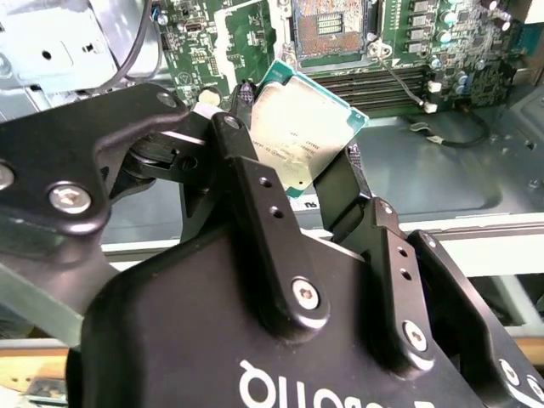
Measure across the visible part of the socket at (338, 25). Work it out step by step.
Physical size: about 5.5 cm
Opposite edges: (296, 29), (365, 23)
Size in the image = sqrt((365 - 296)^2 + (29 - 23)^2) = 69 px
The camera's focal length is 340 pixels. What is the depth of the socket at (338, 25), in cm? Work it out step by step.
Distance = focal length * physical size / size in the image = 340 * 5.5 / 69 = 27.1 cm
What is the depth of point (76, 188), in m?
0.06
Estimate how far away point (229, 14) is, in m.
0.27
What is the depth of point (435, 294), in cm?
11.2
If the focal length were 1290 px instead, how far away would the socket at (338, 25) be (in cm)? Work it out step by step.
Distance = focal length * physical size / size in the image = 1290 * 5.5 / 69 = 102.8 cm
